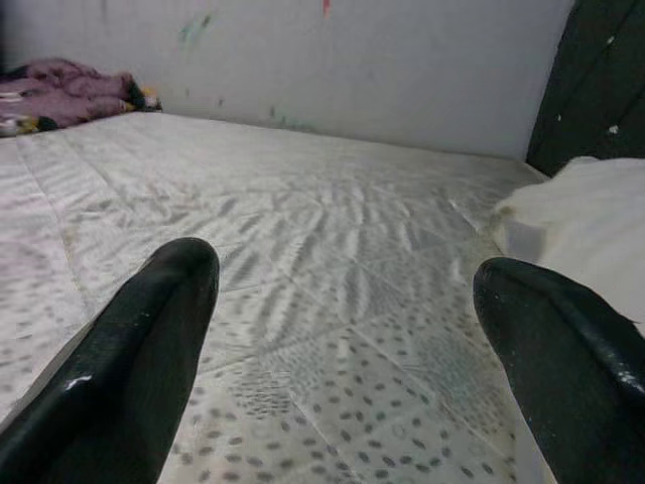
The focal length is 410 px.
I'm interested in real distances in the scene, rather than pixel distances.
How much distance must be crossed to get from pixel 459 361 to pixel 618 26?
969 millimetres

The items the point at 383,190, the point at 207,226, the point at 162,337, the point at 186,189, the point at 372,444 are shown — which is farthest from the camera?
the point at 383,190

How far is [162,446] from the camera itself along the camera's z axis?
73mm

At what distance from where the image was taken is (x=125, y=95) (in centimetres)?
133.3

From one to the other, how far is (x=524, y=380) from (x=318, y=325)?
0.311 metres

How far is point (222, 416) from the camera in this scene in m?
0.273

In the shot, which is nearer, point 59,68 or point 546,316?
point 546,316

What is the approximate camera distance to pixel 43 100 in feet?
3.776

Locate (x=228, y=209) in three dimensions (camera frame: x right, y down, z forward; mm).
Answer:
(-151, -48, 637)

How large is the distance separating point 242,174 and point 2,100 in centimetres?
79.5

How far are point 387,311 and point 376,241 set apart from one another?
7.10 inches

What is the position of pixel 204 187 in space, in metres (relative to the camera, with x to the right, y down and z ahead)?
(-0.214, -0.094, 0.720)

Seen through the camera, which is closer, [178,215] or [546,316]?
[546,316]

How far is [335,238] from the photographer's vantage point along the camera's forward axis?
0.582 meters

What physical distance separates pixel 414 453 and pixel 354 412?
0.048 meters

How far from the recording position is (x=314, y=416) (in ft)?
0.928

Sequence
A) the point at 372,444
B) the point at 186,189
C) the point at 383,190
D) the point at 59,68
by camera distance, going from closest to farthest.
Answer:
1. the point at 372,444
2. the point at 186,189
3. the point at 383,190
4. the point at 59,68

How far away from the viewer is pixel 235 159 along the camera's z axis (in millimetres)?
929

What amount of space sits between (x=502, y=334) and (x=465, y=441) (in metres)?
0.234

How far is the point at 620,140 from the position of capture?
845mm

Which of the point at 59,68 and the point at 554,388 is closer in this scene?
the point at 554,388

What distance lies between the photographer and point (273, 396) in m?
0.294

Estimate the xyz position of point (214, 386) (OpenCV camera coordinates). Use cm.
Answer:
(-8.1, 10.7, 29.7)
